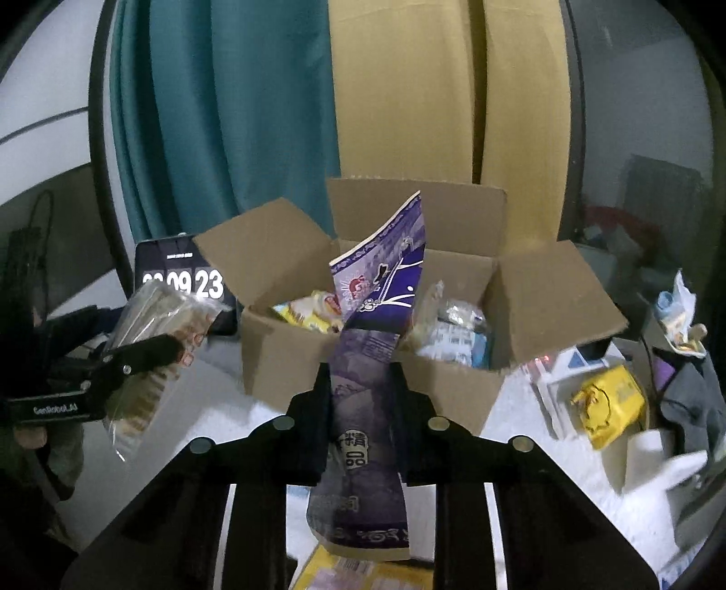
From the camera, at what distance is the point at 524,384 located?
331mm

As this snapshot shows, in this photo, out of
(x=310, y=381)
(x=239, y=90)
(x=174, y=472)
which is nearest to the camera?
(x=174, y=472)

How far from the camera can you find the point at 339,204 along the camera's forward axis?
42.0cm

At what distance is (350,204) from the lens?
41.2cm

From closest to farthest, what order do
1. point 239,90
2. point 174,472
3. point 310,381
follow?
1. point 174,472
2. point 310,381
3. point 239,90

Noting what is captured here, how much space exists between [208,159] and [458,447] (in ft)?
1.719

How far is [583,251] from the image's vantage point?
474 millimetres

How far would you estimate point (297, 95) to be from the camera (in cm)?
35.0

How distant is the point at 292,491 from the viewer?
0.229 metres

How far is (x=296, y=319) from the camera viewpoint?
32.2cm

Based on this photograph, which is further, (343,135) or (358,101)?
(343,135)

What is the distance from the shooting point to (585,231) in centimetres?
45.3

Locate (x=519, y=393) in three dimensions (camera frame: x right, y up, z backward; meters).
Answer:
(0.218, -0.132, -0.319)

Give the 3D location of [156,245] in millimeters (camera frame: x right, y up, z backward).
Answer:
(-383, 96, -420)

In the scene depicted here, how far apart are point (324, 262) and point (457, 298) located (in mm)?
223

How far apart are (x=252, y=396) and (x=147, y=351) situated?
0.654 ft

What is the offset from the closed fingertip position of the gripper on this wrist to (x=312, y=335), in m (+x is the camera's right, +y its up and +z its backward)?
(-0.043, 0.001, -0.120)

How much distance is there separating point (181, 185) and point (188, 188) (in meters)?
0.021

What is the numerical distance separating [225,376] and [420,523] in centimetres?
32.0

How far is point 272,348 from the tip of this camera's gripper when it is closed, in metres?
0.168

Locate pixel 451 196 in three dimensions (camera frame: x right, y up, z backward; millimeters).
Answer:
(124, 135, -346)

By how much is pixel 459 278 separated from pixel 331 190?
0.241m

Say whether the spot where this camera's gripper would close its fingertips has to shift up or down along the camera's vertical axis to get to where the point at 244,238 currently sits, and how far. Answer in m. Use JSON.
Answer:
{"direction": "up", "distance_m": 0.113}

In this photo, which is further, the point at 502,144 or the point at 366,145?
the point at 366,145

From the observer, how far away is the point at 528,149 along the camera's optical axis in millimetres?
260

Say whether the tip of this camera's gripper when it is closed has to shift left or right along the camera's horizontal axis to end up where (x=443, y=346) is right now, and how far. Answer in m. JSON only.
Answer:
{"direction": "right", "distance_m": 0.088}
